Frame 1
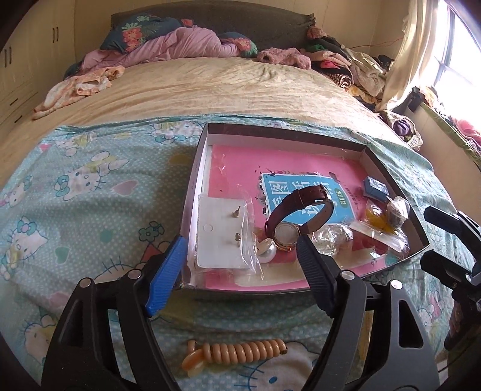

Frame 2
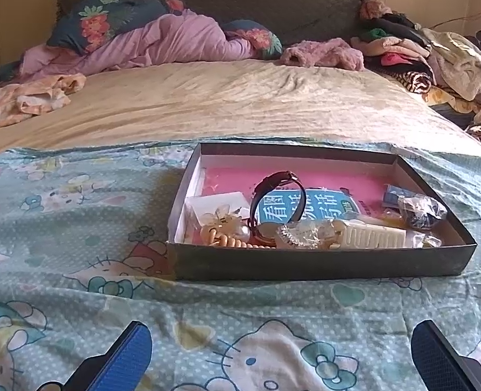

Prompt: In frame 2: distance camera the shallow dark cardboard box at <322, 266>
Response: It's roughly 0.261 m from the lens.

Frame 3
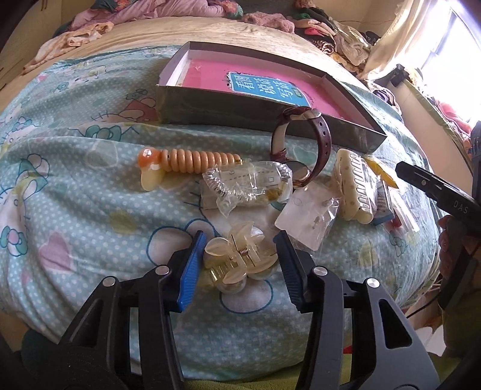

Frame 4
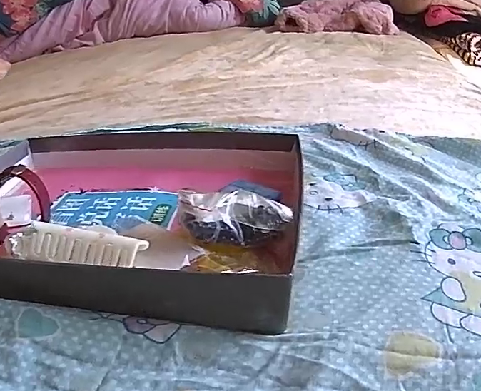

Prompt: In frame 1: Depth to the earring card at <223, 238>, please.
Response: Roughly 0.121 m from the viewpoint.

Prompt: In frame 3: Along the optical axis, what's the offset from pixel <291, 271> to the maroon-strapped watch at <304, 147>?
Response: Something like 0.105 m.

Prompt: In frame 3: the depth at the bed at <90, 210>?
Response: I'd say 0.101 m.

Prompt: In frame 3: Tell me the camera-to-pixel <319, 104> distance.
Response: Pixel <319, 104> sits about 0.265 m away.

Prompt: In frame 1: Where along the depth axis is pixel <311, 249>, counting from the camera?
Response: About 0.094 m.

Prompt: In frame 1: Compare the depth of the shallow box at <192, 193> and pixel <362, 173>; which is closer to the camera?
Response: The shallow box at <192, 193> is nearer.

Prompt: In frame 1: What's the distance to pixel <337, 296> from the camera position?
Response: I'd say 0.061 m.

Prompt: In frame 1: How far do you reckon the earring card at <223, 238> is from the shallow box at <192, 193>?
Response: I'd say 0.071 m.

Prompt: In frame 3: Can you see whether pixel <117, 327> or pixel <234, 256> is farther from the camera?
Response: That would be pixel <234, 256>.

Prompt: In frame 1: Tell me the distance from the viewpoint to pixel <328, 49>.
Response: About 1.157 m from the camera.

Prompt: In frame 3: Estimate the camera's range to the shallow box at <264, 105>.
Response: 0.156 m from the camera.

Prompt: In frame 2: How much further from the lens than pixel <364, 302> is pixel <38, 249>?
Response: Around 0.059 m deeper.

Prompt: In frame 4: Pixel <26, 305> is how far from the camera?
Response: It's roughly 0.251 m from the lens.

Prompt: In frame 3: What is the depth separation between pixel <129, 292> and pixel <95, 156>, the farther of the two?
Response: That's about 0.054 m.

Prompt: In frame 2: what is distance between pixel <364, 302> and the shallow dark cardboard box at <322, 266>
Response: They're about 0.049 m apart.

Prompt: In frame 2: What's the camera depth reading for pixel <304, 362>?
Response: 0.204 m from the camera.

